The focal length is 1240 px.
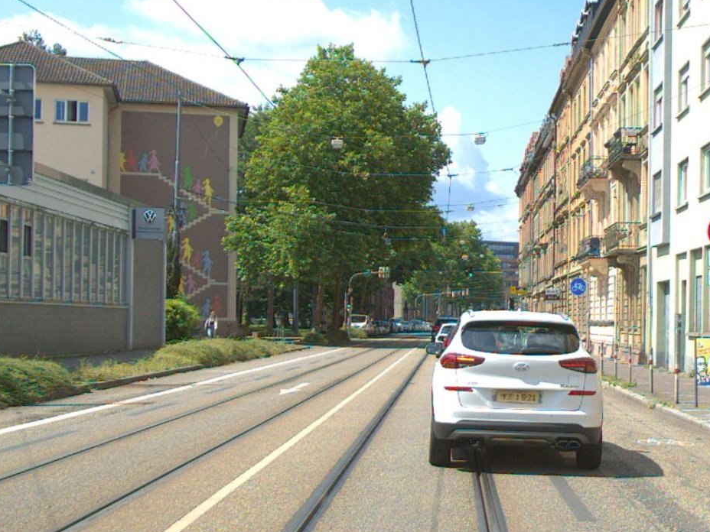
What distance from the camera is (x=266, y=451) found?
14136 millimetres

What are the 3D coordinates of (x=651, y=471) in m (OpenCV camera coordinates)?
(3.16, 2.10, 12.92)

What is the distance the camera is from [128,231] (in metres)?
51.2

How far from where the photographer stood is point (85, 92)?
72.6 metres

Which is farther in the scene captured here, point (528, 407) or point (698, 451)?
point (698, 451)

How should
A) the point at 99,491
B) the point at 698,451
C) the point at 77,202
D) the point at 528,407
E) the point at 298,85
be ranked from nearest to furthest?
the point at 99,491
the point at 528,407
the point at 698,451
the point at 77,202
the point at 298,85

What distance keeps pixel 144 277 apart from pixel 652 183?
2292 cm

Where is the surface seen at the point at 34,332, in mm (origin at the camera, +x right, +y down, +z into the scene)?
(-9944, 1982, 39843)

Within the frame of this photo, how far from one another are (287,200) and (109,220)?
25.9 metres

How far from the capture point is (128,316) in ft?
168

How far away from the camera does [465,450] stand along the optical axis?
12859mm

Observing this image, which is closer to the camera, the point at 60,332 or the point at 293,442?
the point at 293,442

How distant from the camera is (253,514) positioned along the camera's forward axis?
9.67 meters

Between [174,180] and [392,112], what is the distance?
46.7ft

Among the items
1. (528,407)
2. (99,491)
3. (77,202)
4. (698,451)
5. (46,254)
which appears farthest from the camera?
(77,202)

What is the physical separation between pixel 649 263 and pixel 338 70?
36.2 meters

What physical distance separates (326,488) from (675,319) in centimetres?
2842

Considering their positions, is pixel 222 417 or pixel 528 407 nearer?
pixel 528 407

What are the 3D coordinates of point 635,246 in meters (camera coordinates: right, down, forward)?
(10.73, -0.72, 46.58)

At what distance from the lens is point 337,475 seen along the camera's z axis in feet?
39.5

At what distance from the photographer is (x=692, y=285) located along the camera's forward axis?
117 feet

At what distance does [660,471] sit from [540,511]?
140 inches

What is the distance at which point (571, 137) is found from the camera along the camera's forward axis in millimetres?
72394
